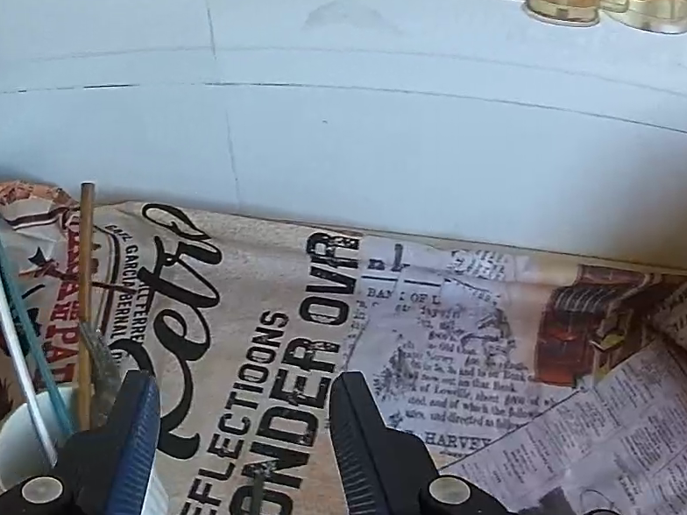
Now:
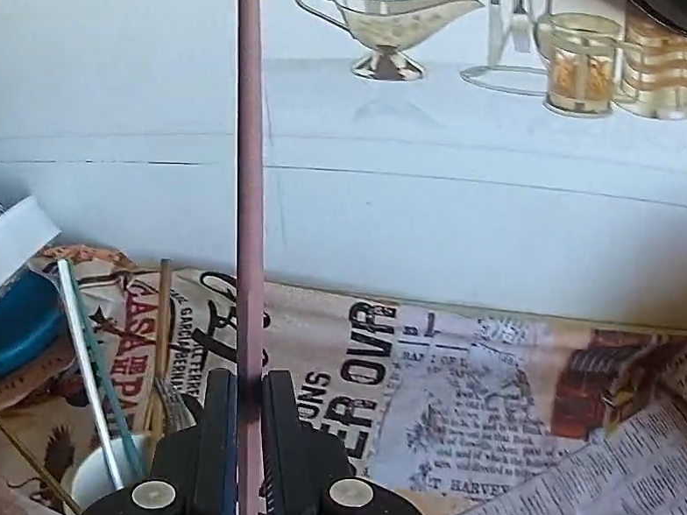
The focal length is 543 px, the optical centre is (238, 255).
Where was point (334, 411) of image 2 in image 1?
[292, 354]
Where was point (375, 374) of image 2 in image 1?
[337, 313]
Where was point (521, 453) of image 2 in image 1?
[503, 401]
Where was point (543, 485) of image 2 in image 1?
[529, 438]
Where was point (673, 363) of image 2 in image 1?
[666, 305]
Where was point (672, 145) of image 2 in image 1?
[666, 63]
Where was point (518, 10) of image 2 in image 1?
out of view
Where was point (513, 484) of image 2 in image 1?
[495, 437]
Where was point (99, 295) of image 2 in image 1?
[38, 236]
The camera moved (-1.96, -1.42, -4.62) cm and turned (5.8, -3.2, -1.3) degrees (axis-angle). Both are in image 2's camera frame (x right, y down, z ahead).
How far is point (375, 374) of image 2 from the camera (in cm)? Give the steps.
Match in image 1: (337, 313)
Lens distortion: small
With the camera's turn undone = (337, 313) rotated by (-5.8, 3.2, 1.3) degrees = (369, 373)
Disparity in x = 369 - 375 = -6 px, too small to triangulate
Depth by eye: about 47.0 cm
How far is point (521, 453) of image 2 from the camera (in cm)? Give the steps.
Match in image 1: (503, 401)
Lens distortion: too large to triangulate
Depth by eye: about 37.3 cm
